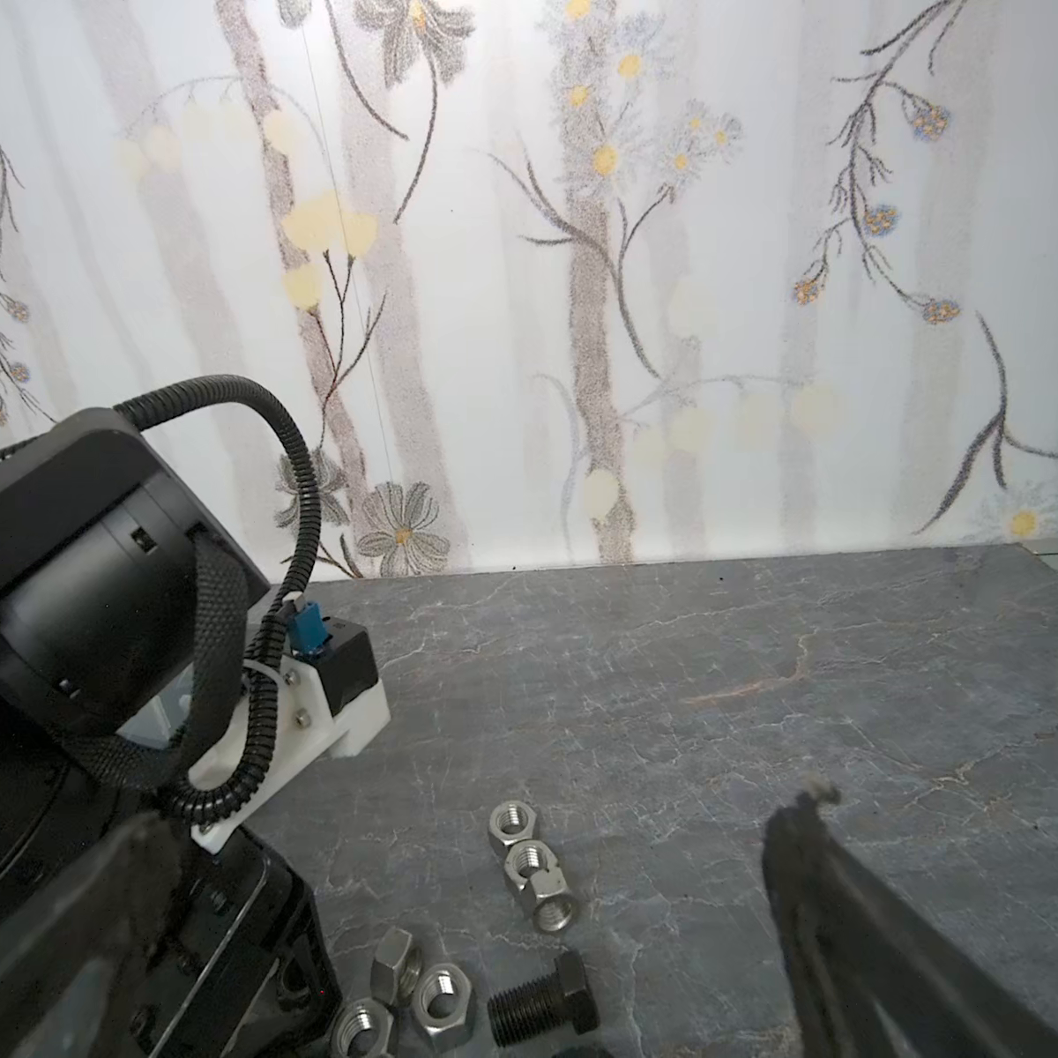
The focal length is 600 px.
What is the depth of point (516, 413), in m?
0.552
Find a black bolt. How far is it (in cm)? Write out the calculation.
Position in the image: (547, 1004)
Edge pixels: (488, 1013), (590, 987)
Span in the image = sqrt((590 - 488)^2 + (1013 - 987)^2) = 105 px
True span ≈ 4.1 cm
Depth = focal length * true span / span in the image = 600 * 4.1 / 105 = 23.4 cm
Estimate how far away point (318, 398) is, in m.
0.585
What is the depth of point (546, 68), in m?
0.456
